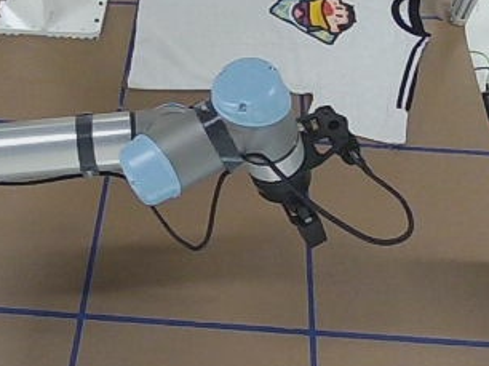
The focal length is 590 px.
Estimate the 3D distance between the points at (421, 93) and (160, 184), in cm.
89.5
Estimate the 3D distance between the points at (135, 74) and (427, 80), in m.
0.664
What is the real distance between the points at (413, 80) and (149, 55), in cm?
60.3
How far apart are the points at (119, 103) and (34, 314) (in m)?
0.488
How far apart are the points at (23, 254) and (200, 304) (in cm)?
34.0
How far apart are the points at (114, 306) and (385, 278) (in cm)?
48.8
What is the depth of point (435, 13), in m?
1.457
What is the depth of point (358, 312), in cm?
102.9
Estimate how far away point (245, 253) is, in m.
1.092
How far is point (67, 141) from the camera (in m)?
0.730
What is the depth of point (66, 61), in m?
1.367
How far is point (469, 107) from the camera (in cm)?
129.3
